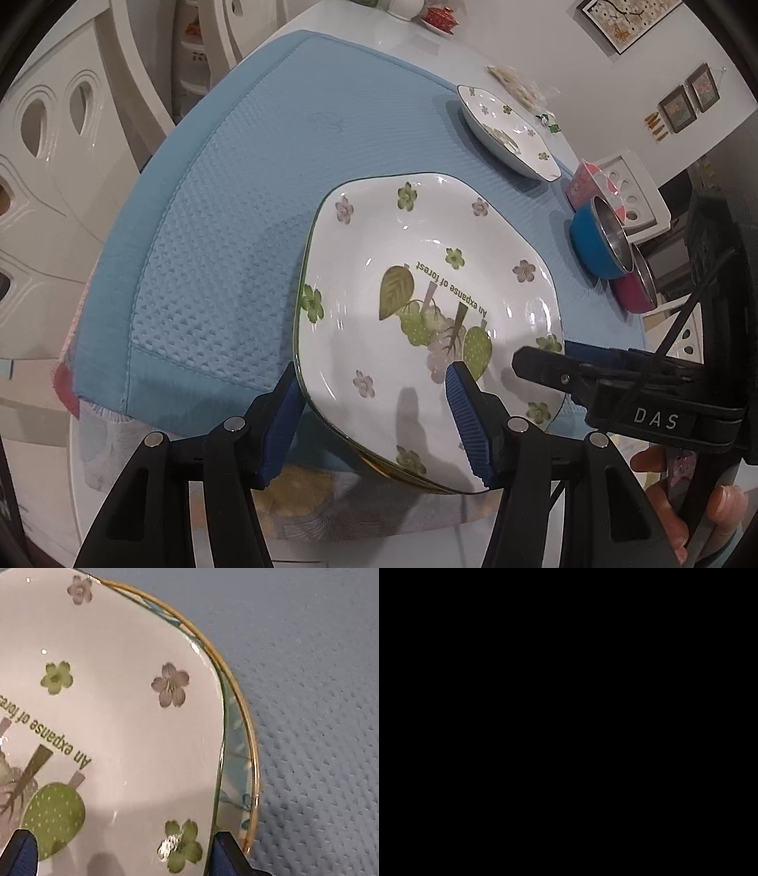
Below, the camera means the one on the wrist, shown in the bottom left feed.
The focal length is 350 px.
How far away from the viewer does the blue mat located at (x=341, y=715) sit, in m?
The blue mat located at (x=341, y=715) sits about 0.171 m away.
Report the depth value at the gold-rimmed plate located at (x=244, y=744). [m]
0.138 m.
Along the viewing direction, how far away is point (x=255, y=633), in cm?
The depth is 18.1 cm.
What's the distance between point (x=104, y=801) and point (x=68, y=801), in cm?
Looks like 1.6 cm.
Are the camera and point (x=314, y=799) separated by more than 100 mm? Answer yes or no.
Yes.
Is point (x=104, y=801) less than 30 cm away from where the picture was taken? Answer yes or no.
Yes.
